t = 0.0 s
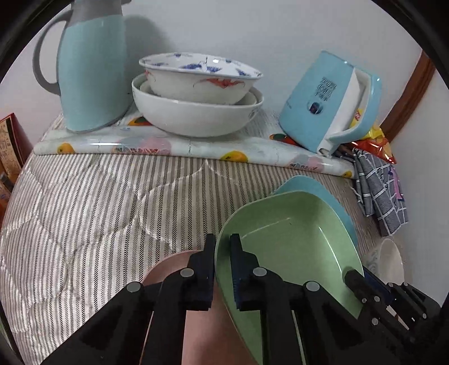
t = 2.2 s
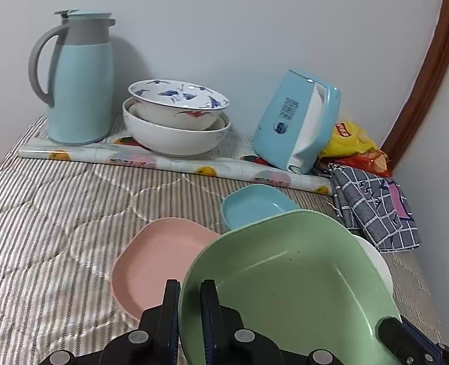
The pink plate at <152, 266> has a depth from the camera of ten inches.
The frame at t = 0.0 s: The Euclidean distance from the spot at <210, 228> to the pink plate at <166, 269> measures three inches.
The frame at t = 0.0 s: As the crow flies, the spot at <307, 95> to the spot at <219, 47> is seven inches.
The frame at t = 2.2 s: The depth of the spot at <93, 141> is sixteen inches.
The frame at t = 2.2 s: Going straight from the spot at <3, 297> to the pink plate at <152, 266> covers seven inches.
